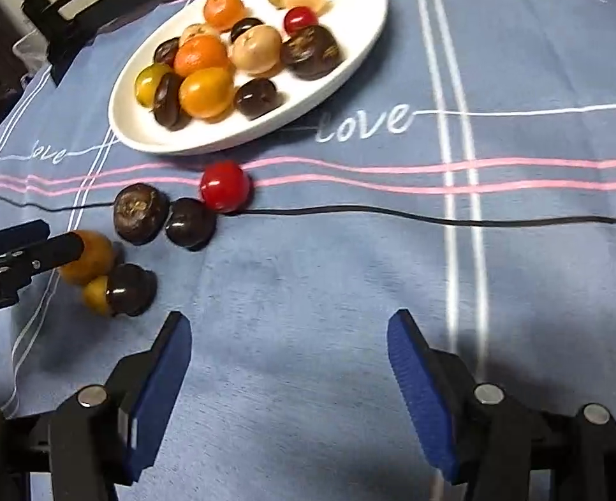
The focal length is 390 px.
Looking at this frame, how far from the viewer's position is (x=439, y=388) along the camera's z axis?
0.269ft

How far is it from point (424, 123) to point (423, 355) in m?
0.161

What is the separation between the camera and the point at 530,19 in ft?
0.702

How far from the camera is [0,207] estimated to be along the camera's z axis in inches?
14.28

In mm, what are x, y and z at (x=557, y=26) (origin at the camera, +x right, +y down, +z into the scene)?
(181, -154, 203)

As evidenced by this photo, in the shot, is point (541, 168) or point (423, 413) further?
point (541, 168)

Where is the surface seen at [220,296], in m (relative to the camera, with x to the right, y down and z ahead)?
(-0.050, 0.026, 0.218)

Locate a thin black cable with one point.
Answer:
(492, 224)

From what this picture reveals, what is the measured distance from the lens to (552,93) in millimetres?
187

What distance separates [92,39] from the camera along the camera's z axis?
20.34 inches

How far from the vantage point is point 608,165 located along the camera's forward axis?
0.157m

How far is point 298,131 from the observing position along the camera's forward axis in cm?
25.5

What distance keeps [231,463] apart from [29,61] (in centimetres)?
136.5

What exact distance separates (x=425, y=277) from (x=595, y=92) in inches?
6.24

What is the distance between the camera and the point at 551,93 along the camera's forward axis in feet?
0.615

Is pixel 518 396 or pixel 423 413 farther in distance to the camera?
pixel 518 396

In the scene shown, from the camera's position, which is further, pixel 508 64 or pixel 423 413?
pixel 508 64

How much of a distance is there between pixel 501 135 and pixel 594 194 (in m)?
0.062
